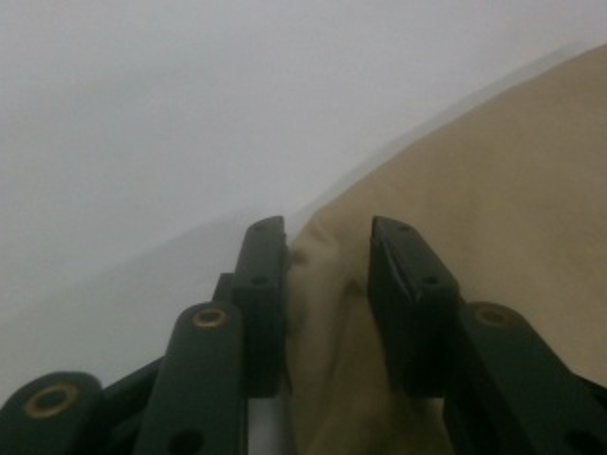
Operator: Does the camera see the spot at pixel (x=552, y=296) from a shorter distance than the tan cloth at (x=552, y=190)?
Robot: yes
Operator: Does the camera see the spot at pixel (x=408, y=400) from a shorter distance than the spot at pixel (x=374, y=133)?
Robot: yes
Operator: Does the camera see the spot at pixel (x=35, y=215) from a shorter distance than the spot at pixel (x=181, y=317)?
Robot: no
